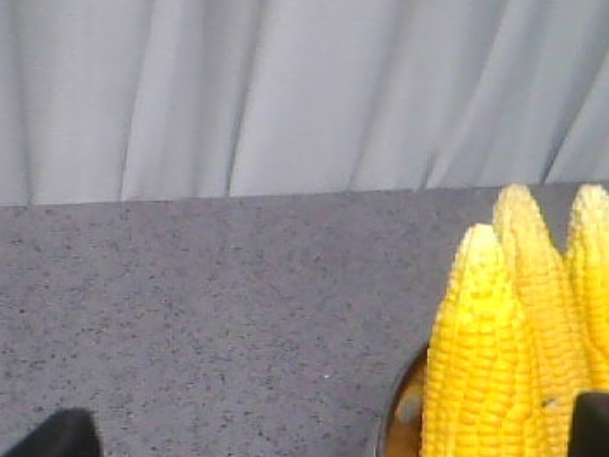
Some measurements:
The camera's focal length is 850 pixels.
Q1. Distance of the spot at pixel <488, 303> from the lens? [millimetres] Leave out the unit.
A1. 311

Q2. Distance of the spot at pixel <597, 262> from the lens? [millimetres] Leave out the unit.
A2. 368

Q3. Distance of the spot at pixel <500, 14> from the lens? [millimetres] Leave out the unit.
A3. 657

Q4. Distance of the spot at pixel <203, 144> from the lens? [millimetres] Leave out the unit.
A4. 646

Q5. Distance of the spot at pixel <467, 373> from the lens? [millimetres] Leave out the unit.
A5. 305

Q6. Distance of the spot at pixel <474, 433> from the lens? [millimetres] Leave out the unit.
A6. 302

